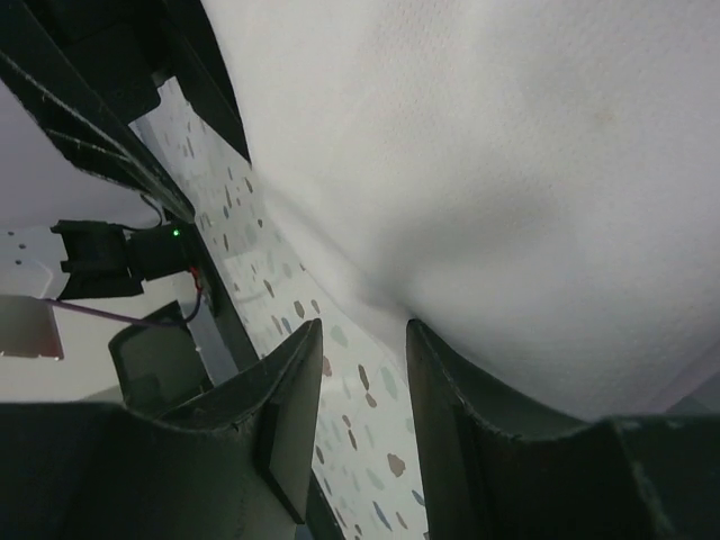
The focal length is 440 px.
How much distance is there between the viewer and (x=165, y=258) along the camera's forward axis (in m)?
0.53

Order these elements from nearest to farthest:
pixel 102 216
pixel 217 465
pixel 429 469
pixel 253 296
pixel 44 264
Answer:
pixel 217 465 → pixel 429 469 → pixel 253 296 → pixel 44 264 → pixel 102 216

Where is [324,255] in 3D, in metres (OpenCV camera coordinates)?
(-0.020, -0.010, 0.201)

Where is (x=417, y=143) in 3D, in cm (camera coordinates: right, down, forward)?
(1.4, -3.9, 12.9)

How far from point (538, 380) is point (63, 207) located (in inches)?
34.43

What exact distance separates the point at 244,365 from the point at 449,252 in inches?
16.38

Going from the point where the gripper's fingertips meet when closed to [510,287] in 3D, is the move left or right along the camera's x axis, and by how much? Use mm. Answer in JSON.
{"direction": "right", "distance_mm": 40}

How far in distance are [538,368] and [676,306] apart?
42 mm

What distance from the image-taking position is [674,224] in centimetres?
8.2

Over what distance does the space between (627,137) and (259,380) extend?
0.08 m

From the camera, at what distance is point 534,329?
0.12 m

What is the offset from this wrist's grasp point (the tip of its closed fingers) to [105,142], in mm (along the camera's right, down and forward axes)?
(-116, -78, 45)

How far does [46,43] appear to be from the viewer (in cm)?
17.3

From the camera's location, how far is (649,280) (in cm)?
9.0

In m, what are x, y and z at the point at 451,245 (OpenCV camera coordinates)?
(0.025, -0.009, 0.134)

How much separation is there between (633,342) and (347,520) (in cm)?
30.7

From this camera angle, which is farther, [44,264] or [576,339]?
[44,264]

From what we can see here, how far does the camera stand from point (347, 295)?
196 millimetres

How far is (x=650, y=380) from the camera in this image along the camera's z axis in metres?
0.10

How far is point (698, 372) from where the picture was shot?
0.09 metres

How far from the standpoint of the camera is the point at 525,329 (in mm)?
122

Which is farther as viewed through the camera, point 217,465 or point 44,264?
point 44,264

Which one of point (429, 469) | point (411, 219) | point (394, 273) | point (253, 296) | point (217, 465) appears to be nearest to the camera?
point (217, 465)

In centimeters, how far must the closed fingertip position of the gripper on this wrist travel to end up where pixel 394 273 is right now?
2.6

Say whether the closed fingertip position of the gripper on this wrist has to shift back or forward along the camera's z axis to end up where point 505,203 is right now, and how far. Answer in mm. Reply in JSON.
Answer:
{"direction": "back", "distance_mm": 37}

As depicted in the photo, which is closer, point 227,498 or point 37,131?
point 227,498
